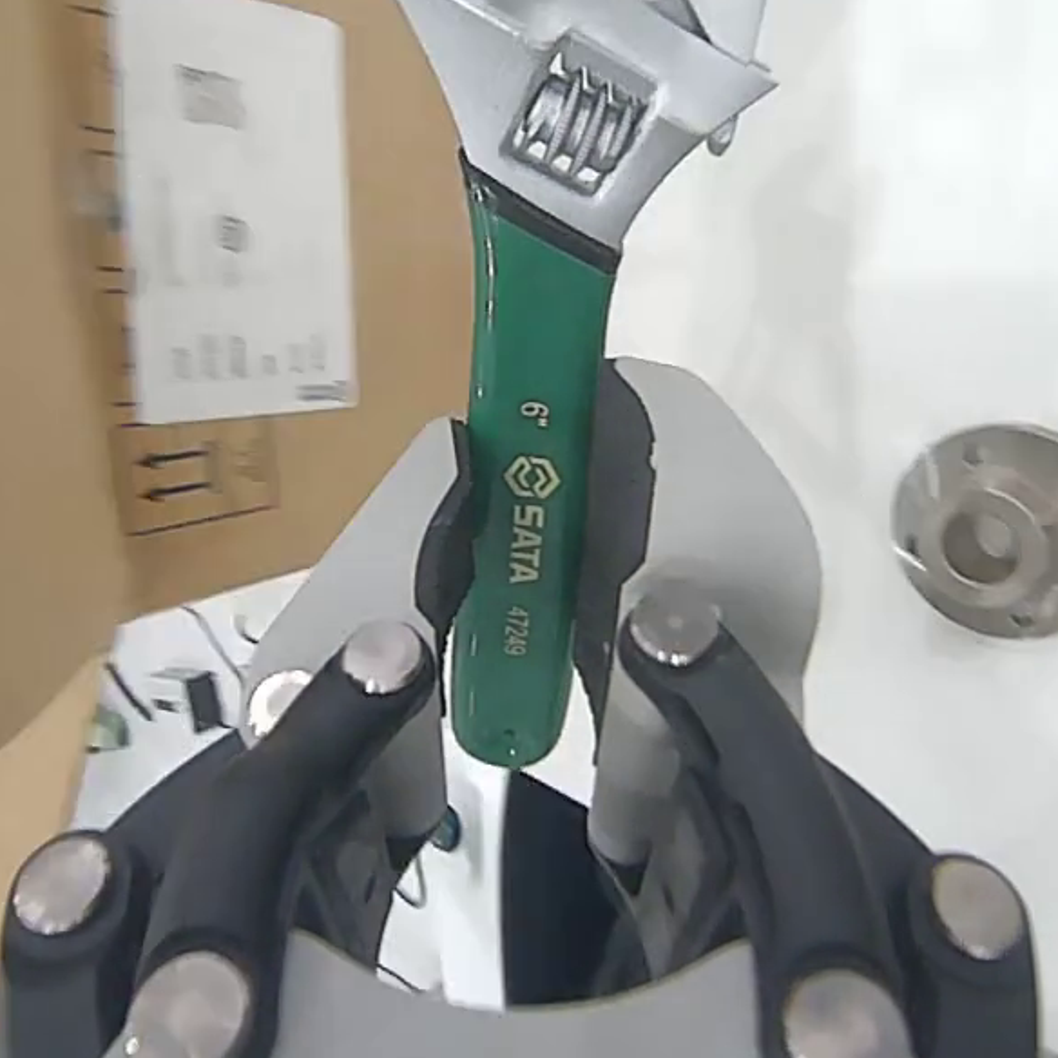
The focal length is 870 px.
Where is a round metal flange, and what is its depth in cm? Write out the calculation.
Location: (1006, 529)
Edges: (1009, 424), (1009, 638)
Apparent size = 638 - 424 = 214 px
Real size ≈ 5.5 cm
Depth = focal length · real size / apparent size = 870 · 5.5 / 214 = 22.4 cm
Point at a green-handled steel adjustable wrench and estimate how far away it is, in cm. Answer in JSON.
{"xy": [575, 51], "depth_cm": 10.4}
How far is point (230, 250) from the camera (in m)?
0.273
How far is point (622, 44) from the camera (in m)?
0.104
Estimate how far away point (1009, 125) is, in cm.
20.6
